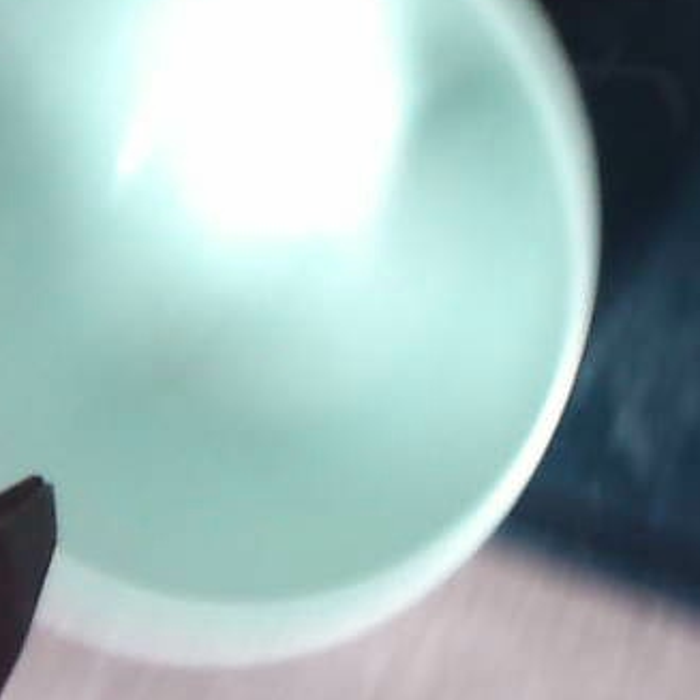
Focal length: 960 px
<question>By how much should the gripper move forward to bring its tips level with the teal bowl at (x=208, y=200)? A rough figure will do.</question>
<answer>Roughly 3 in</answer>
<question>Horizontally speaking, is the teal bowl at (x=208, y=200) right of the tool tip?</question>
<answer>Nope</answer>
